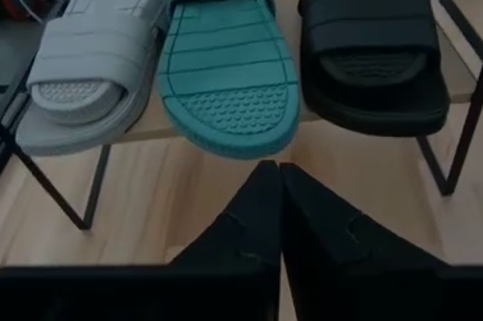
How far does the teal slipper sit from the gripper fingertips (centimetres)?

About 21.1 centimetres

